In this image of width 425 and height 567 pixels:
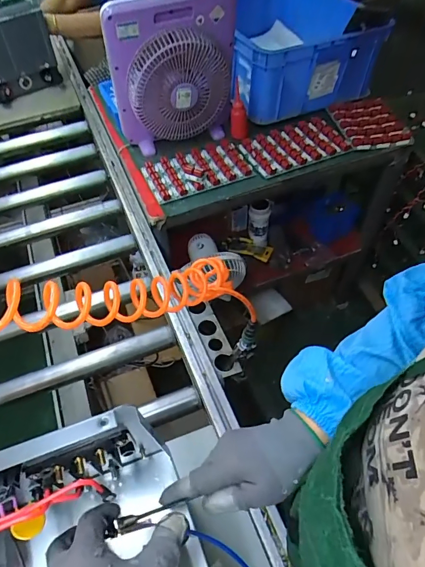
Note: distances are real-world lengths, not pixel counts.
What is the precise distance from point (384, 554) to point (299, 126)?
43.00 inches

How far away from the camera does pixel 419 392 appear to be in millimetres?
252

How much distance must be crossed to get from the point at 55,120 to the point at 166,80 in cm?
59.2

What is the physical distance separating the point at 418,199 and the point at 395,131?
201 mm

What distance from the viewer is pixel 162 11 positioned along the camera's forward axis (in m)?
0.897

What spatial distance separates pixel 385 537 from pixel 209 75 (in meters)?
1.027

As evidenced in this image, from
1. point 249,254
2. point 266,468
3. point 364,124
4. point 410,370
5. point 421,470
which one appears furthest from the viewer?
point 249,254

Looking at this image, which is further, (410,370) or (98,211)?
(98,211)

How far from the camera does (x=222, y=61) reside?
0.990 meters

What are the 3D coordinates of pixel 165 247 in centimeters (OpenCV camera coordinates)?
(-12.2, -9.1, 101.4)

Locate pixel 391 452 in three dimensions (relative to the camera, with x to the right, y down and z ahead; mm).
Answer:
(110, 105, 246)

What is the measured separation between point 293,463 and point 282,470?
12 mm

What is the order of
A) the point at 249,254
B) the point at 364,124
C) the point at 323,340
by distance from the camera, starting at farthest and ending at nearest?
the point at 323,340, the point at 249,254, the point at 364,124

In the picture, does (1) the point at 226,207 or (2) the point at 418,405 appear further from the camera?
(1) the point at 226,207

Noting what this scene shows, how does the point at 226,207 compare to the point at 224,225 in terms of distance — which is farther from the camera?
the point at 224,225

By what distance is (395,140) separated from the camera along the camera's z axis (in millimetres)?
1117

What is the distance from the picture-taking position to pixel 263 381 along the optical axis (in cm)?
140.2

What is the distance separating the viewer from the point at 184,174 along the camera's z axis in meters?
1.027

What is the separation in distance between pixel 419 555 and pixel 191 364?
56.9 cm

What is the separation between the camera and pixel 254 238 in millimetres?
1407

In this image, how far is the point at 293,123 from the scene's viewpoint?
1.164 m

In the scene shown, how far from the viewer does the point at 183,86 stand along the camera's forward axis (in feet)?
3.263

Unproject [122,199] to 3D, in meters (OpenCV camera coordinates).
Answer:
(-0.242, -0.221, 1.052)
